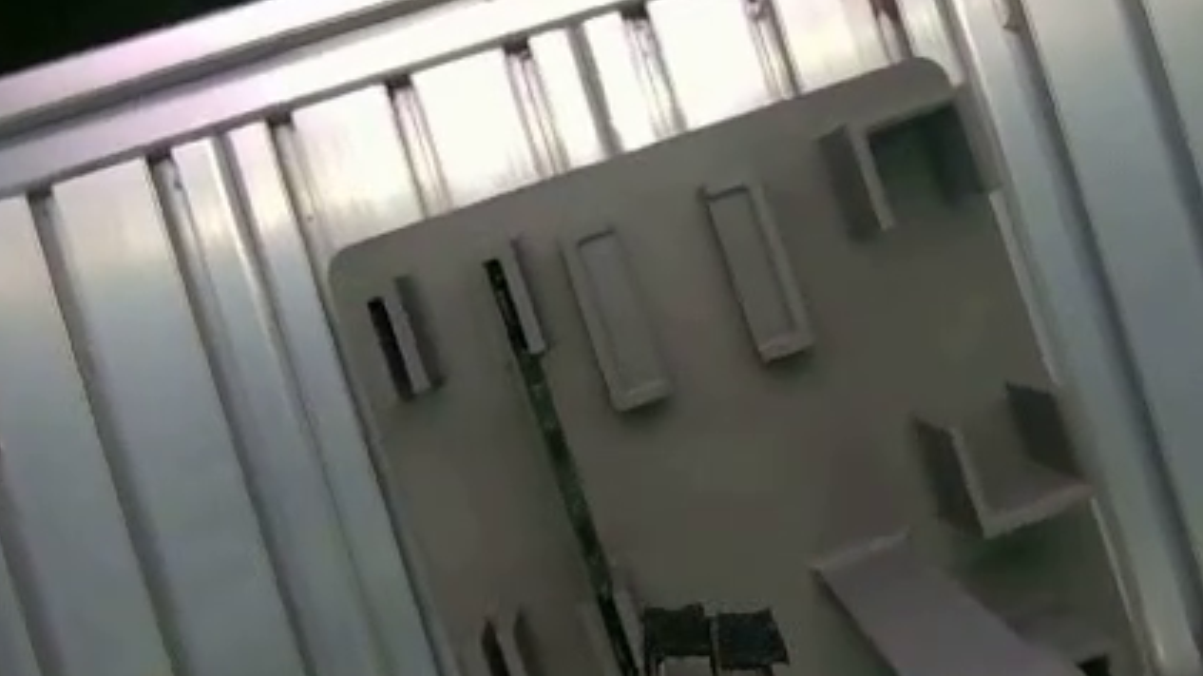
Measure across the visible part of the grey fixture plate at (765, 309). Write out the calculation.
Real size ≈ 19.9 cm
Opposite edges: (431, 592), (1053, 395)
Size in the image = √((1053 - 431)² + (592 - 395)²) = 652 px
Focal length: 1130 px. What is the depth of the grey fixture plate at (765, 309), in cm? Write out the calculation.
Depth = focal length × real size / size in the image = 1130 × 19.9 / 652 = 34.5 cm
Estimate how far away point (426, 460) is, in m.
0.35
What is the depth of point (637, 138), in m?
0.37
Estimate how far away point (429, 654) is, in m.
0.36
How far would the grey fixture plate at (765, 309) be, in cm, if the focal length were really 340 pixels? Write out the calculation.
Depth = focal length × real size / size in the image = 340 × 19.9 / 652 = 10.4 cm
